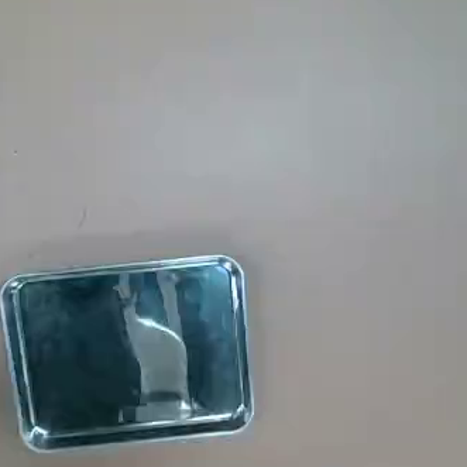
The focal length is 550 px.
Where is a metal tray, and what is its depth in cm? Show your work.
Location: (127, 352)
Endpoints: (9, 364), (246, 342)
Span in the image = √((246 − 9)² + (364 − 342)²) = 238 px
Actual span ≈ 26.8 cm
Depth = focal length × actual span ÷ span in the image = 550 × 26.8 ÷ 238 = 61.9 cm
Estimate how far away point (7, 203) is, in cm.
59.0
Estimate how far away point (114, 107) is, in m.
0.577
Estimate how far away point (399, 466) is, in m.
0.650
